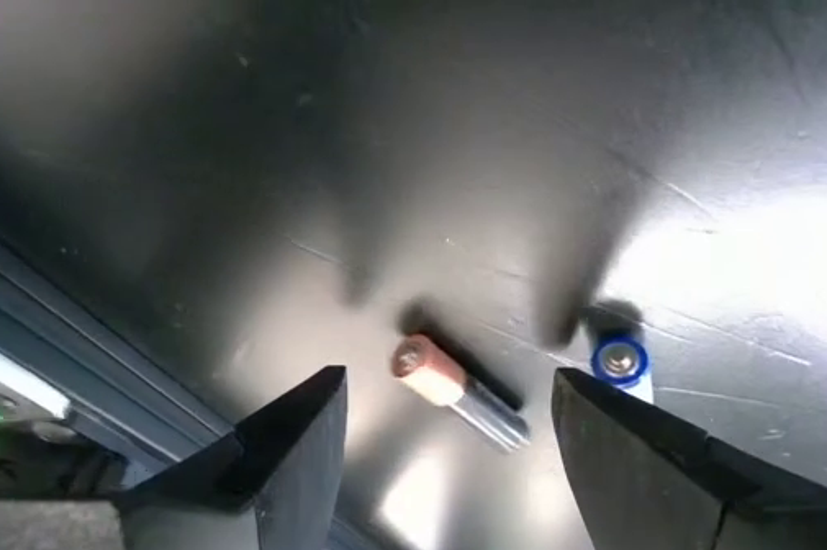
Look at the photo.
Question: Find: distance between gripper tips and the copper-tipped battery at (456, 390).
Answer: 0.004 m

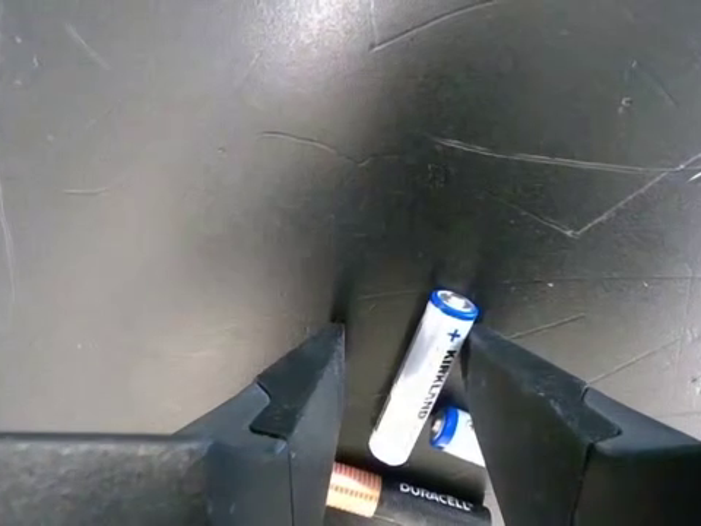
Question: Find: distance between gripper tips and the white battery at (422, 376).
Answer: 0.008 m

